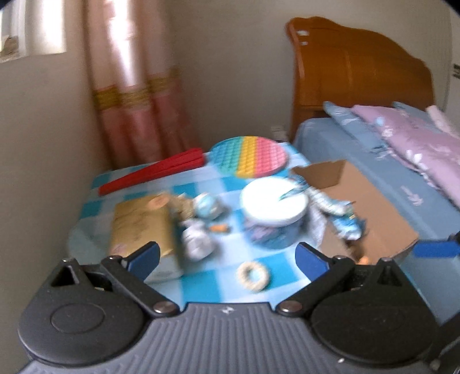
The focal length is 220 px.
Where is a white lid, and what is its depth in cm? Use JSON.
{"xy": [262, 205], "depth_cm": 30.2}
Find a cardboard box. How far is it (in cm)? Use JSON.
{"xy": [388, 234], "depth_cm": 28.5}
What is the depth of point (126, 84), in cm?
46.6
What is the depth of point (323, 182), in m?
0.410
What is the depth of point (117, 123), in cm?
58.5
